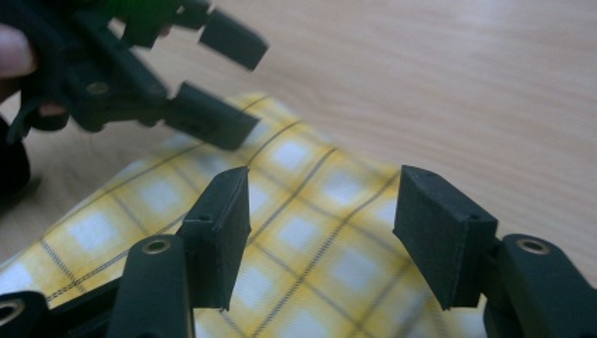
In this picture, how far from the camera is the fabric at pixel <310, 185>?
About 14.6 cm
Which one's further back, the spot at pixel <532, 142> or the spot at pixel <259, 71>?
The spot at pixel <259, 71>
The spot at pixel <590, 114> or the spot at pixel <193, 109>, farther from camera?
The spot at pixel <590, 114>
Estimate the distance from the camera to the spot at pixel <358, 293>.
About 12.0 cm
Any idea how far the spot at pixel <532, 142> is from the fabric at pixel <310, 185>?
About 14.1 cm
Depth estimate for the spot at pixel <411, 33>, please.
About 27.4 cm
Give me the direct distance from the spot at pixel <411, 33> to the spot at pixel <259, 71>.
About 14.1 cm
